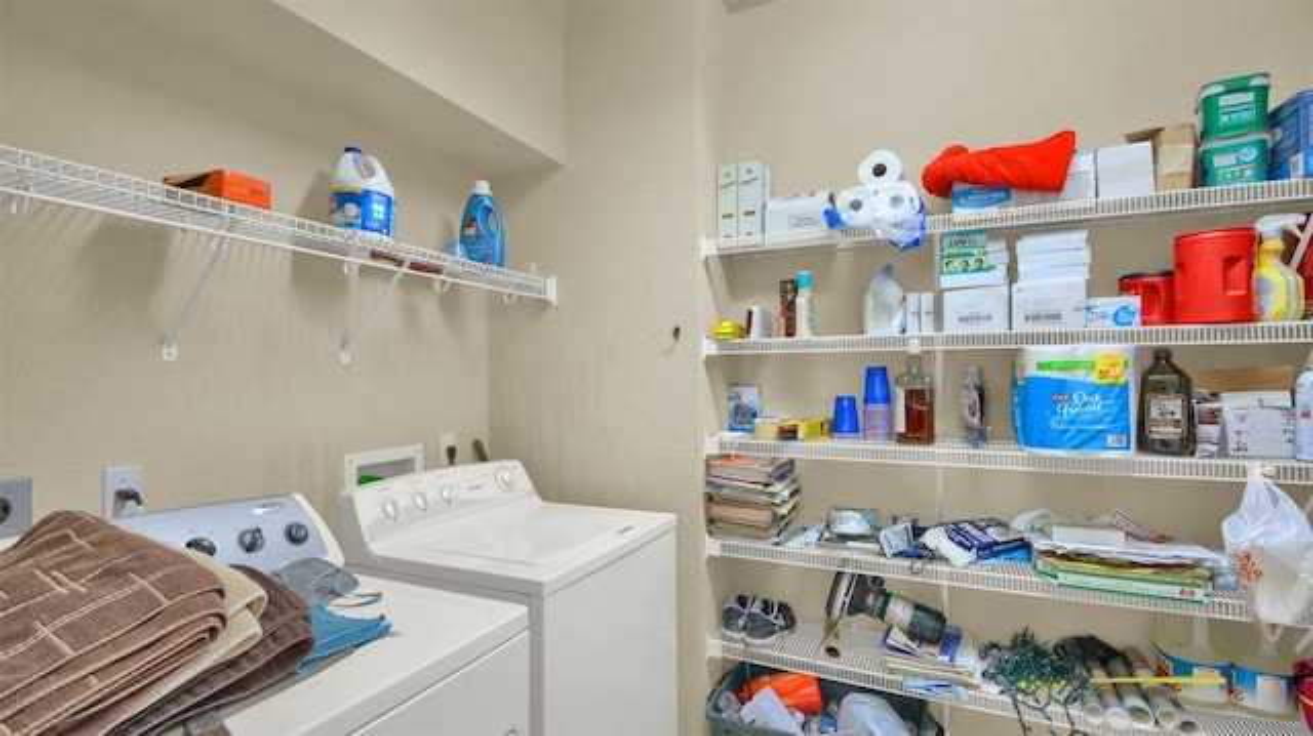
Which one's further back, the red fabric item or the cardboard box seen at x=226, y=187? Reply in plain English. That would be the red fabric item.
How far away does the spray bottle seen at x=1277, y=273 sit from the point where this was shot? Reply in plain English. Depth: 1.82 m.
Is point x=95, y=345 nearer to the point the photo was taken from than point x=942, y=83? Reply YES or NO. YES
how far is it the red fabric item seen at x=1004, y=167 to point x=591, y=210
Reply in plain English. approx 1.36 m
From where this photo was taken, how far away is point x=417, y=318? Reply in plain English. I'd estimate 2.49 m.
